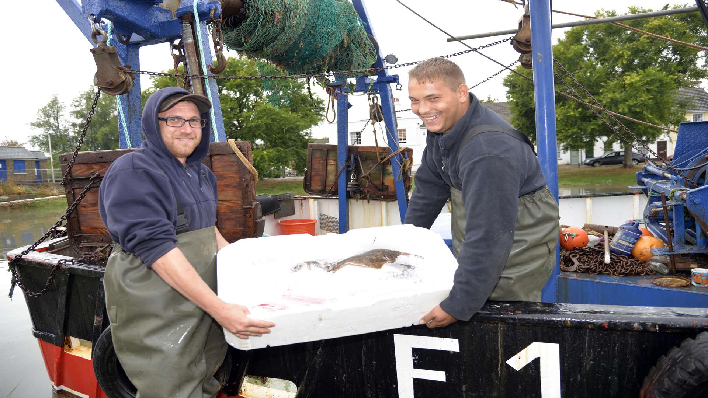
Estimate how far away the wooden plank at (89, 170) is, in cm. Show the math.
Opposite edges: (71, 169), (108, 168)
Real size ≈ 31.3 cm
Size in pixels = √((108 - 71)² + (169 - 168)²) = 37 px
Focal length ≈ 440 px
Distance = focal length · real size / size in pixels = 440 · 31.3 / 37 = 372.2 cm
